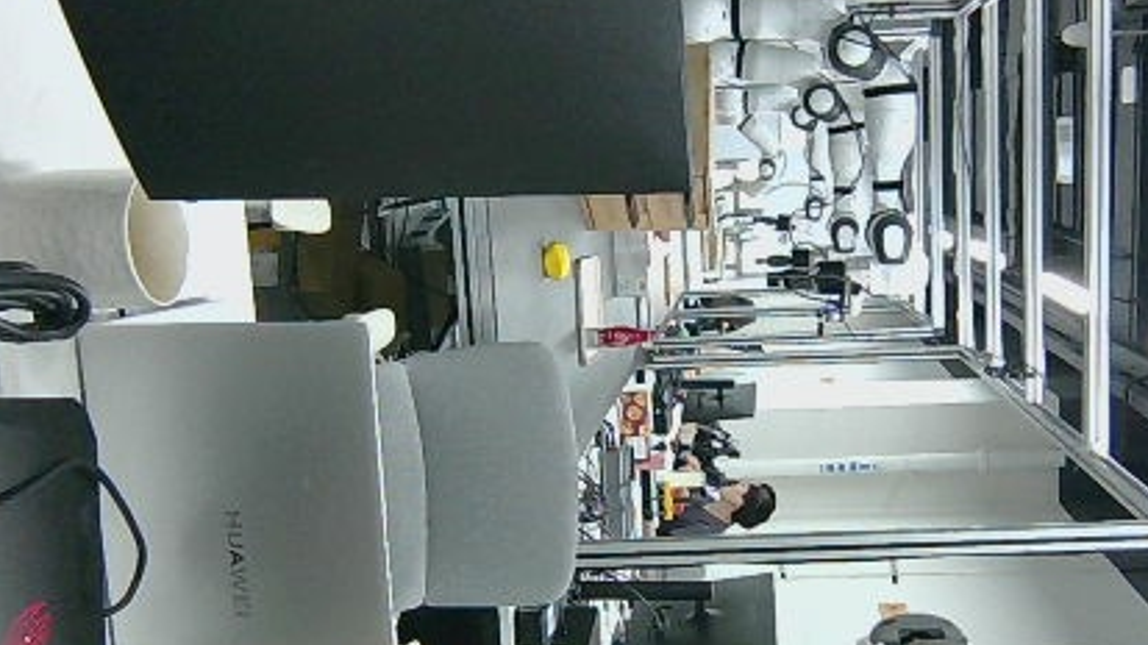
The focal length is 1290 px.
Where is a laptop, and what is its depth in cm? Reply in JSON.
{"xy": [243, 562], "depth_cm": 82.0}
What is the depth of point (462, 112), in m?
0.70
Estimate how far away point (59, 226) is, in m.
0.72
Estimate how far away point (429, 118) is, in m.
0.70
